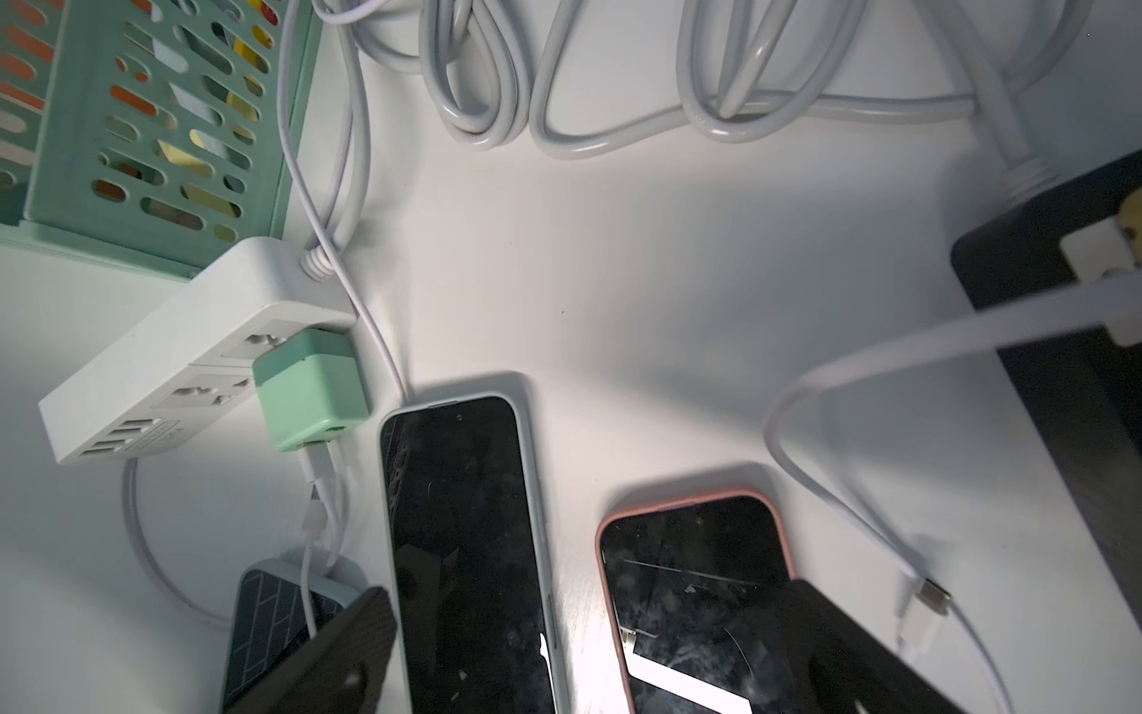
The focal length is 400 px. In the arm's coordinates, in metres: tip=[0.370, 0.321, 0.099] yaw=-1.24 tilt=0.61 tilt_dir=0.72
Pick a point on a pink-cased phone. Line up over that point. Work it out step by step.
Pink-cased phone: pixel (692, 557)
Spot straight below the gripper: (622, 516)
Gap right in the image: about 0.028 m
Gap up in the image: about -0.013 m
Image right, in the arm's axes = (cos(yaw), sin(yaw)) = (cos(-1.24), sin(-1.24)) = (0.325, -0.946)
Image up, in the arm's axes = (-sin(yaw), cos(yaw)) = (0.946, 0.325)
Move = gap right * image right + gap up * image up = 0.028 * (0.325, -0.946) + (-0.013) * (0.946, 0.325) = (-0.003, -0.031) m
Goal = tip + move = (0.370, 0.321) + (-0.003, -0.031) = (0.367, 0.290) m
Length of the move = sqrt((-0.003)^2 + (-0.031)^2) = 0.031 m
Already lined up (within 0.02 m)? 0.031 >= 0.02, so no
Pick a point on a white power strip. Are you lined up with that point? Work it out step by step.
White power strip: pixel (167, 365)
Spot straight below the gripper: (622, 516)
Gap right in the image: about -0.199 m
Gap up in the image: about 0.058 m
Image right, in the arm's axes = (cos(yaw), sin(yaw)) = (cos(-1.24), sin(-1.24)) = (0.325, -0.946)
Image up, in the arm's axes = (-sin(yaw), cos(yaw)) = (0.946, 0.325)
Move = gap right * image right + gap up * image up = -0.199 * (0.325, -0.946) + 0.058 * (0.946, 0.325) = (-0.010, 0.207) m
Goal = tip + move = (0.370, 0.321) + (-0.010, 0.207) = (0.360, 0.528) m
Length of the move = sqrt((-0.010)^2 + 0.207^2) = 0.207 m
Lined up (within 0.02 m)? 0.207 >= 0.02, so no
